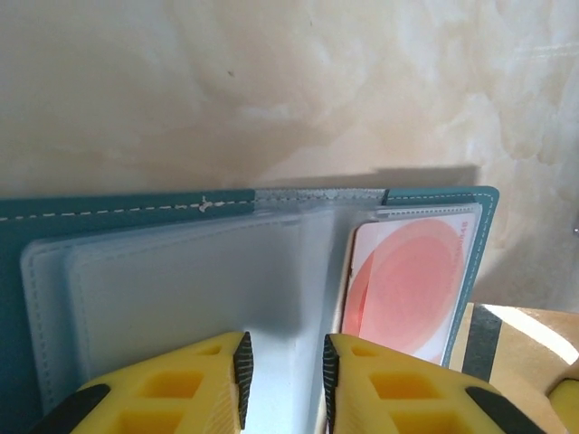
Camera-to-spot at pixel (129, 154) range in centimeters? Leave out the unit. 7.2
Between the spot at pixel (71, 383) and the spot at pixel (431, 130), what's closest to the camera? spot at pixel (71, 383)
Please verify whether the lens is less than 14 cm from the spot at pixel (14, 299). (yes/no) yes
